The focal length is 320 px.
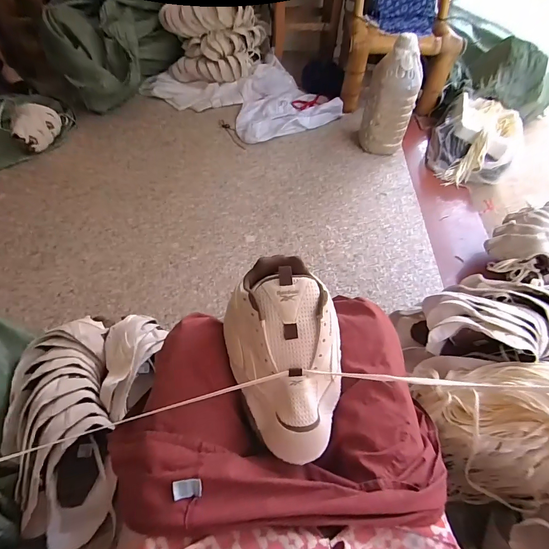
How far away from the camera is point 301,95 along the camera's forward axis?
1640 millimetres

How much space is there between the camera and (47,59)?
5.886ft

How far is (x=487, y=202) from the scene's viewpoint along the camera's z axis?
52.45 inches

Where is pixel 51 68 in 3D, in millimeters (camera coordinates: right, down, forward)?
(-1270, -1171, 1821)

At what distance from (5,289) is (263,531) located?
1.04m

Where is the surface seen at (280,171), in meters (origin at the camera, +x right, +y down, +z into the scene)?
(0.026, -0.424, 1.314)

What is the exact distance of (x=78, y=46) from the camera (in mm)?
1339

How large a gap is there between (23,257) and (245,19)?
1448 mm

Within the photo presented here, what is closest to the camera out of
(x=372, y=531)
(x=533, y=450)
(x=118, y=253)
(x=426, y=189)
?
(x=372, y=531)

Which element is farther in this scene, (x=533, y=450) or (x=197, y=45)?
(x=197, y=45)

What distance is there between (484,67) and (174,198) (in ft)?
4.77

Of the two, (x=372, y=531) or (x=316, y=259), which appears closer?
(x=372, y=531)

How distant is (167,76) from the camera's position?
5.387 feet

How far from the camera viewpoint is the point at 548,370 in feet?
1.93

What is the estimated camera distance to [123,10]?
4.607ft

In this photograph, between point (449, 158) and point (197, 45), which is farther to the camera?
point (197, 45)

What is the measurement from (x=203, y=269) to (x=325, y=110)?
103.7cm

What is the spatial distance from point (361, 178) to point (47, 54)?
1858 millimetres

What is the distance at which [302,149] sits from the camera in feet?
4.64

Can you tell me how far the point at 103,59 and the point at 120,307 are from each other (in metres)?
1.16

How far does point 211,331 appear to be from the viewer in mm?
426

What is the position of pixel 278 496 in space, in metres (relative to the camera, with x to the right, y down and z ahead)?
(0.004, 0.225, 0.325)

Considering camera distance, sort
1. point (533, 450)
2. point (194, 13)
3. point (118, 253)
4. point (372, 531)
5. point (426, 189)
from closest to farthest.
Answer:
1. point (372, 531)
2. point (533, 450)
3. point (118, 253)
4. point (426, 189)
5. point (194, 13)
